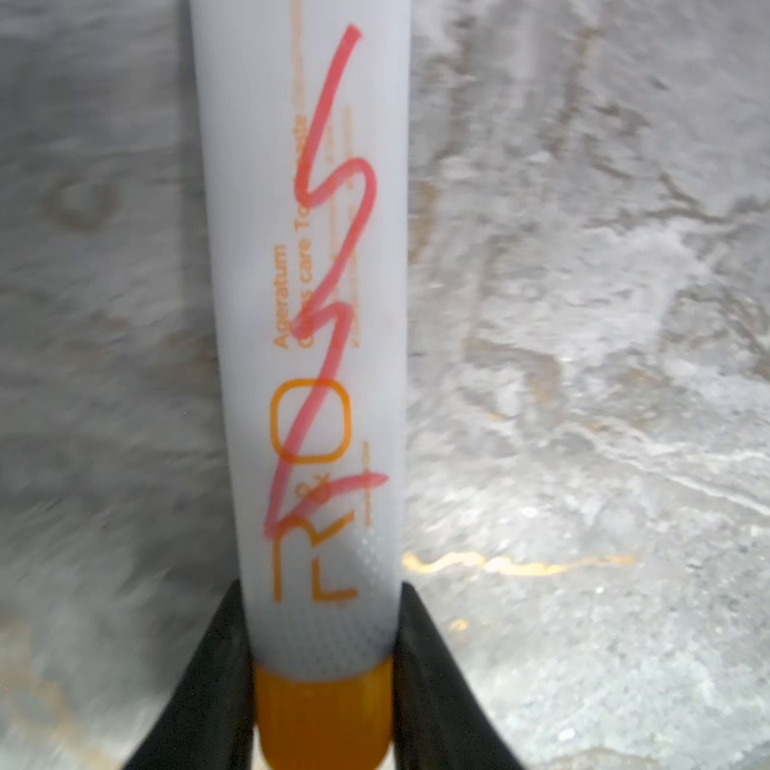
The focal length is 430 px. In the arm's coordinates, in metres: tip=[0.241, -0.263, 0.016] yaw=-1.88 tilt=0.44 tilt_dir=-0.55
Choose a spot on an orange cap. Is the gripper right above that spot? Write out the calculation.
Orange cap: pixel (325, 726)
Going straight down, the gripper lands at: (331, 615)
Offset right in the image ≈ -0.004 m
Offset up in the image ≈ -0.008 m
Image right, in the arm's axes = (cos(yaw), sin(yaw)) = (cos(-1.88), sin(-1.88)) = (-0.304, -0.953)
Image up, in the arm's axes = (-sin(yaw), cos(yaw)) = (0.953, -0.304)
Move = offset right · image right + offset up · image up = -0.004 · (-0.304, -0.953) + (-0.008) · (0.953, -0.304) = (-0.006, 0.006) m
Target = tip + move = (0.241, -0.263) + (-0.006, 0.006) = (0.235, -0.257) m
Distance to move = √((-0.006)² + 0.006²) = 0.008 m
Lined up (within 0.02 m)? 0.008 < 0.02, so yes
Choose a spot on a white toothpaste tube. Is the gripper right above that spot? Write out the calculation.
White toothpaste tube: pixel (299, 65)
Going straight down, the gripper lands at: (331, 615)
Offset right in the image ≈ -0.007 m
Offset up in the image ≈ 0.097 m
Image right, in the arm's axes = (cos(yaw), sin(yaw)) = (cos(-1.88), sin(-1.88)) = (-0.304, -0.953)
Image up, in the arm's axes = (-sin(yaw), cos(yaw)) = (0.953, -0.304)
Move = offset right · image right + offset up · image up = -0.007 · (-0.304, -0.953) + 0.097 · (0.953, -0.304) = (0.095, -0.023) m
Target = tip + move = (0.241, -0.263) + (0.095, -0.023) = (0.336, -0.286) m
Distance to move = √(0.095² + (-0.023)²) = 0.098 m
Lined up (within 0.02 m)? 0.098 ≥ 0.02, so no
